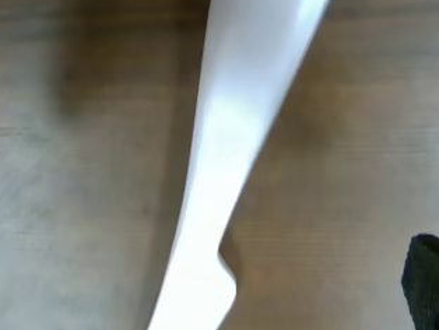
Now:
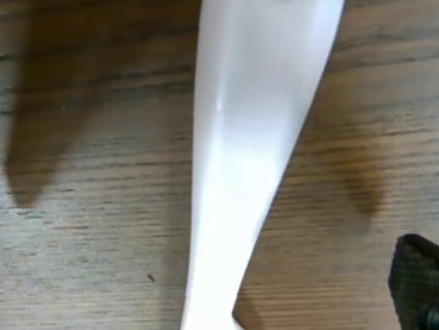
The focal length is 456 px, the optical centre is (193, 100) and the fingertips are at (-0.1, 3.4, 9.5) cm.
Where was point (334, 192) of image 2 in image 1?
[321, 136]
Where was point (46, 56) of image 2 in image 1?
out of view
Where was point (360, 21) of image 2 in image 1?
out of view
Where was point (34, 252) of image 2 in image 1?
[36, 179]
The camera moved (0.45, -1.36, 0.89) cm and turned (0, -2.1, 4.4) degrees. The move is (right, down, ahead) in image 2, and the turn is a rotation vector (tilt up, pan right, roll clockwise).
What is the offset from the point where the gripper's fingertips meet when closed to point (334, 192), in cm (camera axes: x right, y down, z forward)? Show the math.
Same point in image 1: (321, 136)
Lens distortion: small
Corrected for the turn = (321, 136) rotated by (0, 2.1, -4.4) degrees = (342, 126)
Parallax in y = 126 - 192 = -66 px
Pixels from centre = 126 - 100 = 26 px
Depth = (focal length · move down - pixels from centre · move ahead) / parallax = (456 · (-1.36) - 26 · 0.89) / (-66) = (-620.16 - 23.14) / (-66) = -643.3 / (-66) = 9.7 cm
Right of the camera = (x - centre x) · depth / focal length = (334 - 193) · 9.7 / 456 = 3.0 cm
Down from the camera = (y - centre y) · depth / focal length = (192 - 100) · 9.7 / 456 = 2.0 cm
From the fingertips = (right, down, depth) - fingertips = (3.0, 2.0, 9.7) - (-0.1, 3.4, 9.5) = (3.1, -1.4, 0.2) cm
Would closing now pinch that exact spot? maybe
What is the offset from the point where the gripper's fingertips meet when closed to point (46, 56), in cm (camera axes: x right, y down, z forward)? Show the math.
Same point in image 1: out of view, so can't triangulate
Estimated depth ≈ 8.4 cm
Right of the camera = (x - centre x) · depth / focal length = (46 - 193) · 8.4 / 456 = -2.7 cm
Down from the camera = (y - centre y) · depth / focal length = (56 - 100) · 8.4 / 456 = -0.8 cm
From the fingertips = (right, down, depth) - fingertips = (-2.7, -0.8, 8.4) - (-0.1, 3.4, 9.5) = (-2.6, -4.2, -1.1) cm
Would closing now pinch that exact spot? no
